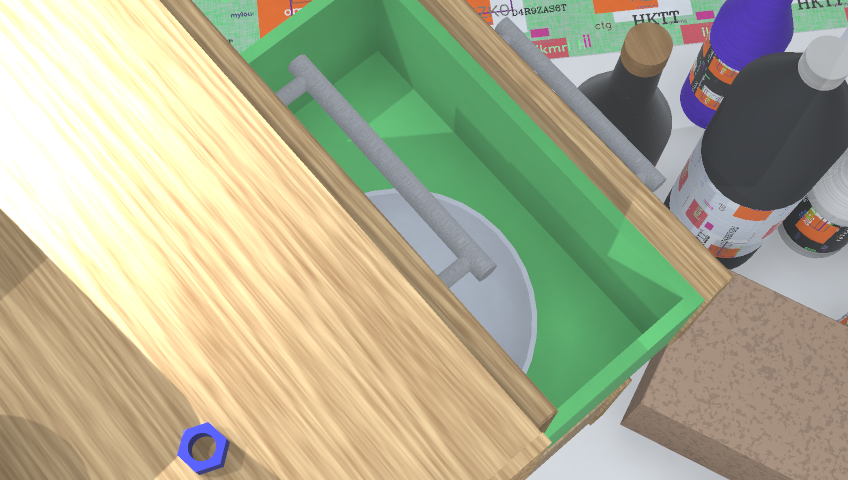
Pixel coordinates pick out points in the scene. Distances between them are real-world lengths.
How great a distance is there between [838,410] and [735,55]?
11.05 inches

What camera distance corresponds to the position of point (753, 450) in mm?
868

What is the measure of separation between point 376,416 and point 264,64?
0.298 metres

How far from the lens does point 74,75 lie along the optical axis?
0.487 m

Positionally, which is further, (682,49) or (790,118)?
(682,49)

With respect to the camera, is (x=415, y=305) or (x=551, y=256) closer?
(x=415, y=305)

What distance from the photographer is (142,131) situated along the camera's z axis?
18.86 inches

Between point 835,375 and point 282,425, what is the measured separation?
1.875 ft

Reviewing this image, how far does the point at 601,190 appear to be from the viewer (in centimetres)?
64.2

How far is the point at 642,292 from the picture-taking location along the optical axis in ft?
2.198

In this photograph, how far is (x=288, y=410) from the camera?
17.48 inches

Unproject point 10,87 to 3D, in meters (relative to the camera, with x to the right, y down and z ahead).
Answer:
(-0.168, -0.062, 0.485)

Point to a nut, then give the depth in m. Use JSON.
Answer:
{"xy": [192, 438], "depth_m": 0.434}

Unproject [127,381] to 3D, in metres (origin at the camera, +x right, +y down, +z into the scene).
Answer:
(-0.111, 0.053, 0.447)

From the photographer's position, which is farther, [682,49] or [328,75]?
[682,49]

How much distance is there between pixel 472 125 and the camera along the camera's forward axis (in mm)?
720

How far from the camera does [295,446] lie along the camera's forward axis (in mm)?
440

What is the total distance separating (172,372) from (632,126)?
1.480ft
